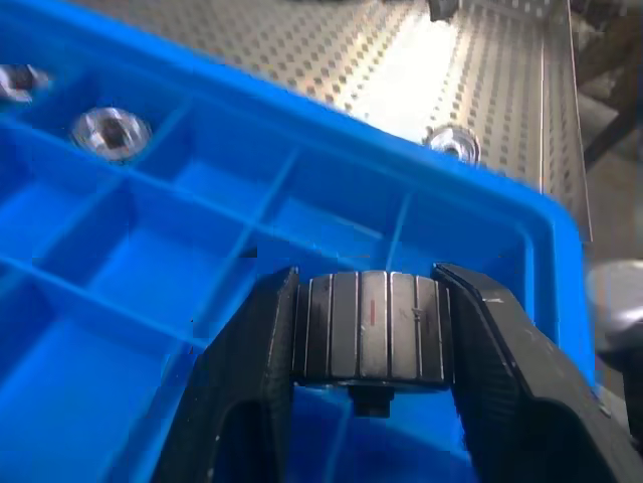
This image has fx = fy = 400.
Operator: Depth check: is the point at 467,82 in front of the point at 557,17 from the camera's point of view?
[A] No [B] Yes
Robot: [B] Yes
Operator: In this photo, does the point at 409,238 lie less than 100 millimetres from the point the shot was taken from?
[A] No [B] Yes
Robot: [A] No
Operator: What depth does the camera see the point at 120,177 at?
[A] 234 millimetres [B] 157 millimetres [C] 105 millimetres
Robot: [B] 157 millimetres
Operator: Tell me: the point at 4,420 or the point at 38,58, which is nearer the camera?
[A] the point at 4,420 [B] the point at 38,58
Robot: [A] the point at 4,420
Operator: Camera-to-point at 114,251 range?
[A] 168 millimetres [B] 250 millimetres [C] 372 millimetres
Robot: [A] 168 millimetres
